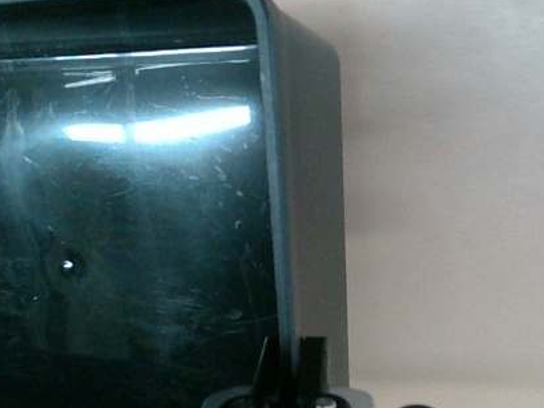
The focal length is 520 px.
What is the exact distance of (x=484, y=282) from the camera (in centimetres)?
32.6

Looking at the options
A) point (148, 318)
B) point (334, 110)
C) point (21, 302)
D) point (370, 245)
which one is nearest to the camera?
point (334, 110)

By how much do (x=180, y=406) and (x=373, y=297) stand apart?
5.58 inches

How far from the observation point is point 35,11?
0.151 metres

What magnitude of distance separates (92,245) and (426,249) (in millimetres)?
199

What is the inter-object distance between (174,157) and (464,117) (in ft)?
0.562

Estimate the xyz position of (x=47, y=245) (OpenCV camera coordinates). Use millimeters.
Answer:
(-119, 22, 289)

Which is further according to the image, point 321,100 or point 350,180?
point 350,180

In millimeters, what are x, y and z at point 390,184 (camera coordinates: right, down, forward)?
(75, -13, 322)

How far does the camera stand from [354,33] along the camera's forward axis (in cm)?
29.8

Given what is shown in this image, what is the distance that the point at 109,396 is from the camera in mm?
299

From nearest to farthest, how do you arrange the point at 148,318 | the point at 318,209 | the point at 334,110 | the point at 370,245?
1. the point at 318,209
2. the point at 334,110
3. the point at 148,318
4. the point at 370,245

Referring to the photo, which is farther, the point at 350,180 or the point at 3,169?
the point at 350,180

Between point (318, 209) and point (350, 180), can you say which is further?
point (350, 180)

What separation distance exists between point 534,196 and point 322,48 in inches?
7.83

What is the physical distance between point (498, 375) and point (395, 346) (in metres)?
0.073

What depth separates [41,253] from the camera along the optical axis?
0.959ft

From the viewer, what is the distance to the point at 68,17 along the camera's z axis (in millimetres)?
161

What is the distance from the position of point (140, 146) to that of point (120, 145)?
0.011 metres

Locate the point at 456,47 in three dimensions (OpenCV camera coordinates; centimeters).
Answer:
(10.7, -9.1, 28.5)

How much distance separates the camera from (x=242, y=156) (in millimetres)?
229

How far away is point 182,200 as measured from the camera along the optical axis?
0.248 m

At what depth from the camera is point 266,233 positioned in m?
0.236
